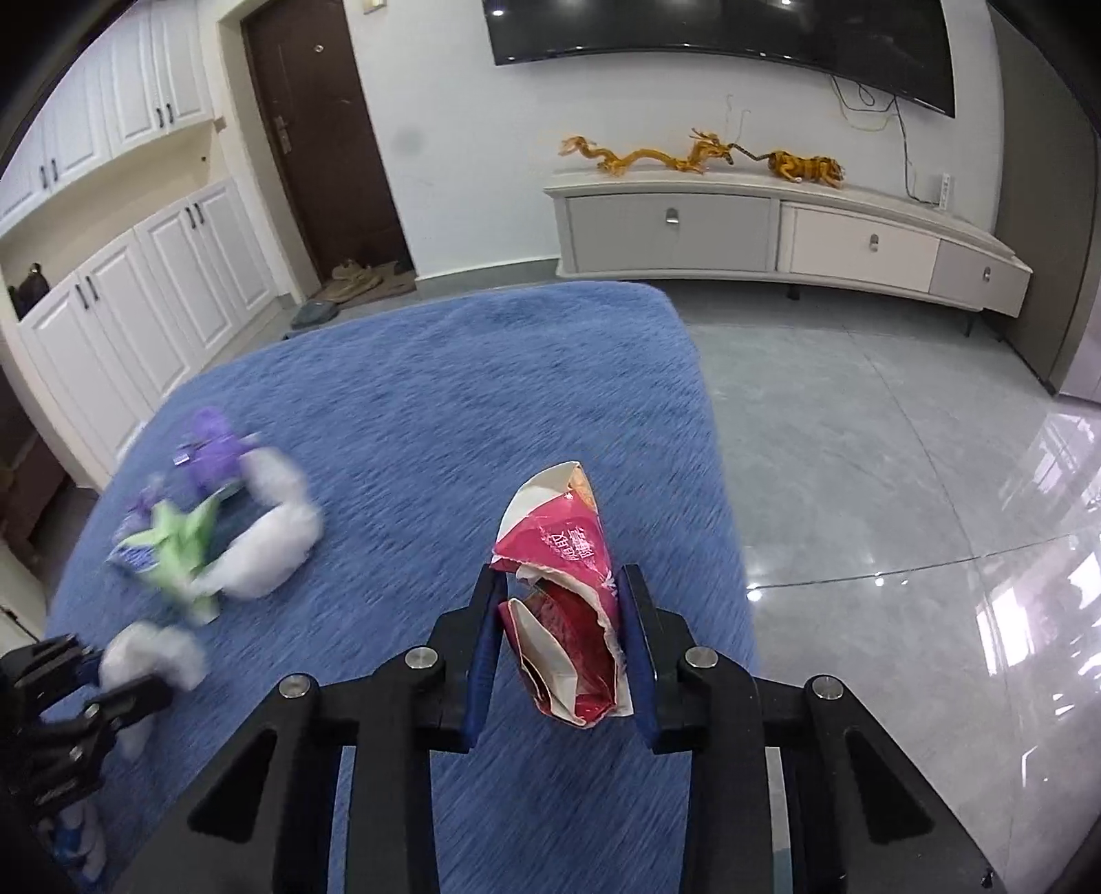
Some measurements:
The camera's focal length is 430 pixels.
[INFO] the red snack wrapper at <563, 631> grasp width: 29 mm
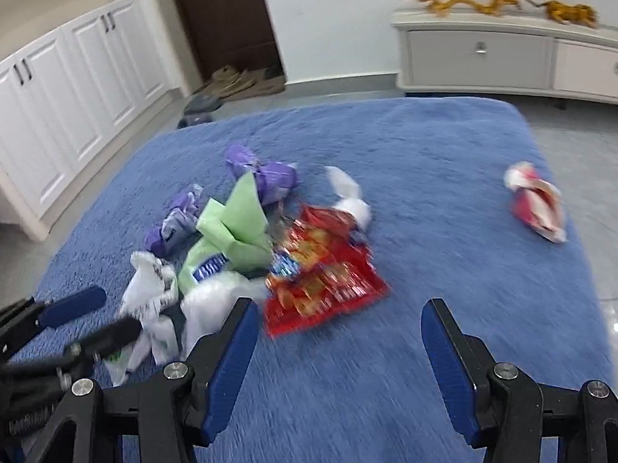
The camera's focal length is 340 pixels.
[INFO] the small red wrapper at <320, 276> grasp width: 66 mm
